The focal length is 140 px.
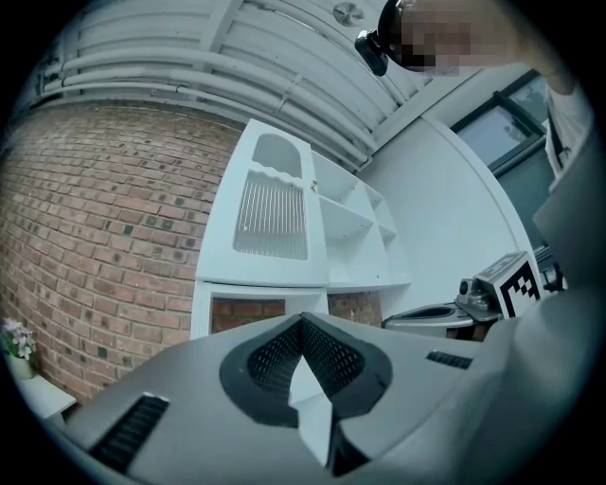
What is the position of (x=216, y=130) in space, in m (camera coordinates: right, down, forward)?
(-0.604, -0.782, 0.754)

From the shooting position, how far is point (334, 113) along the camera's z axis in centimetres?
88.9

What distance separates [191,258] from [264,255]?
14.94 inches

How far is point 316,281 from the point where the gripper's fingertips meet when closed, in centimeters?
23.4

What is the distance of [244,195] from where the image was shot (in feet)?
1.100

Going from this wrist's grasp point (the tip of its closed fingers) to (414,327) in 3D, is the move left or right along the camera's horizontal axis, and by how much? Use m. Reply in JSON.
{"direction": "right", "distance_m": 0.112}

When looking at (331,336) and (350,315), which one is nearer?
(331,336)

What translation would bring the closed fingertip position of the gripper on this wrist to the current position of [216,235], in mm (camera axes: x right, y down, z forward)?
(-179, -67, 147)

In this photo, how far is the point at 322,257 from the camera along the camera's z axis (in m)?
0.380

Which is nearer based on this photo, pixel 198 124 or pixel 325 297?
pixel 325 297

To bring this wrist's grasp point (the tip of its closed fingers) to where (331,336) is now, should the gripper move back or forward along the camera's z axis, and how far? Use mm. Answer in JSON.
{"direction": "back", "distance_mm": 40}

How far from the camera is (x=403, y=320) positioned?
0.435ft

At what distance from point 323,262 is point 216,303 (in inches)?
16.33

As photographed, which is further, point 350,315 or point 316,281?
point 350,315

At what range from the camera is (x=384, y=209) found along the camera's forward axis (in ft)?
3.088

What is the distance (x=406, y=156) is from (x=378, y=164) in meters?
0.327

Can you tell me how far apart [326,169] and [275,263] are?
66.2 centimetres

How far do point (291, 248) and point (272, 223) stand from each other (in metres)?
0.080

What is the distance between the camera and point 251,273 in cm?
26.8

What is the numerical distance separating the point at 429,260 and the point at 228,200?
49.94 inches

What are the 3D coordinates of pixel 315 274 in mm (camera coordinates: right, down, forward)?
(31, 79, 347)

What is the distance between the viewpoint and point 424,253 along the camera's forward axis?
90.0 cm

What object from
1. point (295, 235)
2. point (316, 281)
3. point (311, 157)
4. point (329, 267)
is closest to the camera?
point (316, 281)

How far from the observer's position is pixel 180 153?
0.560 m

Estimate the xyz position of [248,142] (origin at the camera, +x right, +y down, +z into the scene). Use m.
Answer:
(-0.183, -0.335, 0.406)

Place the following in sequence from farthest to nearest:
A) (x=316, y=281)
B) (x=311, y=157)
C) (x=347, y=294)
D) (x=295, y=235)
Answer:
(x=347, y=294) → (x=311, y=157) → (x=295, y=235) → (x=316, y=281)

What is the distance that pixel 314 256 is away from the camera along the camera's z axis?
36.7 centimetres
